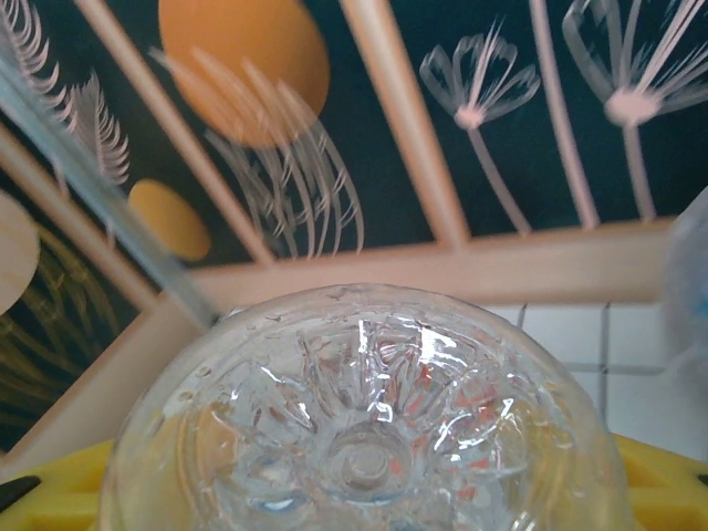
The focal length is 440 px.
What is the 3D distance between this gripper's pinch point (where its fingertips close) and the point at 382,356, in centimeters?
3.0

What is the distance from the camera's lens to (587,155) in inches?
17.56

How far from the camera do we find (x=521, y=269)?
57.4cm

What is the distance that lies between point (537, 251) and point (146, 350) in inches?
29.00

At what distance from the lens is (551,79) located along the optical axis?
41.1 centimetres

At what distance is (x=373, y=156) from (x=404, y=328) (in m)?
0.449

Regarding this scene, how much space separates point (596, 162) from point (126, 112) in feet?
2.118

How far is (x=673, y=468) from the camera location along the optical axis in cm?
6.5

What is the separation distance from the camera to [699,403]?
0.417 meters

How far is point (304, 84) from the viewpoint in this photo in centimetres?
51.5

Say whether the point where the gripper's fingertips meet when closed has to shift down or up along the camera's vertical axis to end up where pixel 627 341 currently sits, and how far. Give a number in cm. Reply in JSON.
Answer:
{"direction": "down", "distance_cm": 4.7}

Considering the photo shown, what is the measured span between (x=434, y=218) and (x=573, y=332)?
223mm

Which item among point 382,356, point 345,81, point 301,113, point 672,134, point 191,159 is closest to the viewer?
point 382,356

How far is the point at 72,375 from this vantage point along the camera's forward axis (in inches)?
29.51

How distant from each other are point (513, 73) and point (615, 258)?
250 millimetres

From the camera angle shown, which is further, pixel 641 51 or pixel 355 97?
pixel 355 97

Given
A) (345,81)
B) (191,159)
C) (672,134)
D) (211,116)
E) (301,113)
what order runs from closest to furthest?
(672,134) < (345,81) < (301,113) < (211,116) < (191,159)

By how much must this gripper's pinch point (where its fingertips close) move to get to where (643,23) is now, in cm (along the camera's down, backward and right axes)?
(-23.8, -26.5, 23.8)

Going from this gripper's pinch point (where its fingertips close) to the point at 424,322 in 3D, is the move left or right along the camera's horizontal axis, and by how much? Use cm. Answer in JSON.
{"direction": "right", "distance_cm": 1.8}

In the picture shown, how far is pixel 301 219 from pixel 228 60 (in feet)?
0.786

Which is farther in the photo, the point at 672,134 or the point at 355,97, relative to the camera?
the point at 355,97

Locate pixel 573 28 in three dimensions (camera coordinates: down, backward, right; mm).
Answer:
(-211, -378, 192)

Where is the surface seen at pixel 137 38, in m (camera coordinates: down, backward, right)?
(-0.300, -0.559, -0.279)

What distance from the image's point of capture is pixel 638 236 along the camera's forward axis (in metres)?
0.481

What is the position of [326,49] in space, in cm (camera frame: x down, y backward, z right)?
(-24.2, -47.6, -2.9)

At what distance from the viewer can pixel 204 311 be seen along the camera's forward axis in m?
0.960

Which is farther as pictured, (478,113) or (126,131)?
(126,131)
